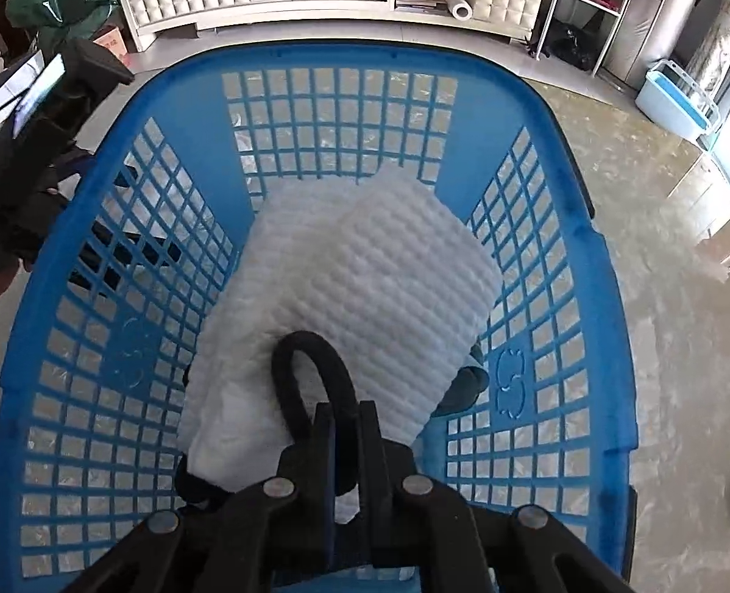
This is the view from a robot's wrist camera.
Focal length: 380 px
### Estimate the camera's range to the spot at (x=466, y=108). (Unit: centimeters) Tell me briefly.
About 16 cm.

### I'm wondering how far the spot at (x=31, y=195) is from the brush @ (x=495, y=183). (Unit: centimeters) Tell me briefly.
No brush in view, so I can't say.

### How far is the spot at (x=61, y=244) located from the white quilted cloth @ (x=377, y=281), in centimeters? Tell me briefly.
11 cm or so.

